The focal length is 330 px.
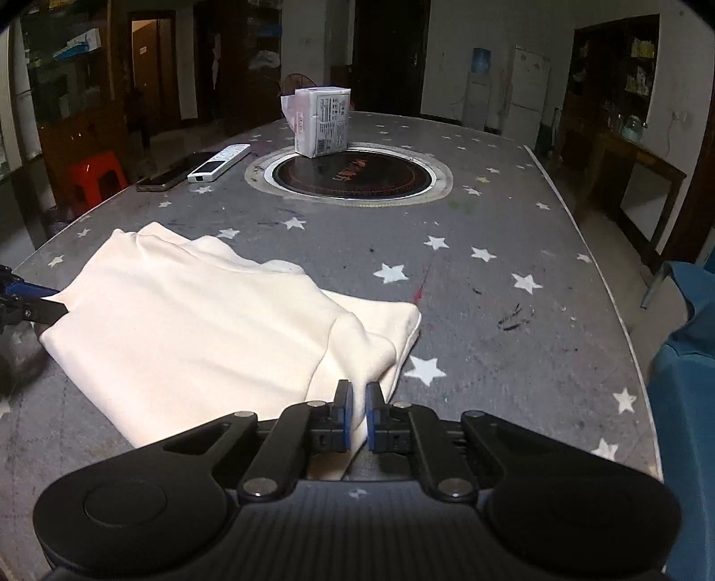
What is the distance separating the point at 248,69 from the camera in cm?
287.8

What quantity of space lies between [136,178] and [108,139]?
396 millimetres

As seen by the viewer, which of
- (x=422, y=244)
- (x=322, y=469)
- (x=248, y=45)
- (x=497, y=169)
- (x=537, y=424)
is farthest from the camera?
(x=248, y=45)

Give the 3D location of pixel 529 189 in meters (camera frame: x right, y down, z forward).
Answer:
(0.290, -0.203, 0.478)

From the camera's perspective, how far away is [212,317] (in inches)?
7.02

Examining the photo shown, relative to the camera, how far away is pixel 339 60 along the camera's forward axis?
346.8 centimetres

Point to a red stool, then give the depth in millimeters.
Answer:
(97, 174), 1350 millimeters

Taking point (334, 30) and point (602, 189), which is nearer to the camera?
point (602, 189)

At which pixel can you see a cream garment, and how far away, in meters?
(187, 326), 0.174 meters

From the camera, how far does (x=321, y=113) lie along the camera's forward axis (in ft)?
1.545

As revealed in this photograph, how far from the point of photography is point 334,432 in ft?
0.310

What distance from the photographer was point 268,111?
3421 millimetres

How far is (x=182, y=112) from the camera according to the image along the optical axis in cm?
363.3

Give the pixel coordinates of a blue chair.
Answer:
[688, 356]

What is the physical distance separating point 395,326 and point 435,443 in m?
0.122

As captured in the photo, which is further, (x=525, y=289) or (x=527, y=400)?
(x=525, y=289)

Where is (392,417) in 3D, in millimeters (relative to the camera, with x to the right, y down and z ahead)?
(11, 35, 104)

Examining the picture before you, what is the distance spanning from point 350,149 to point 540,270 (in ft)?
1.387

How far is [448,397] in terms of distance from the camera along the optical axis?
18.4 centimetres

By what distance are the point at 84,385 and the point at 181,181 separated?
388 mm
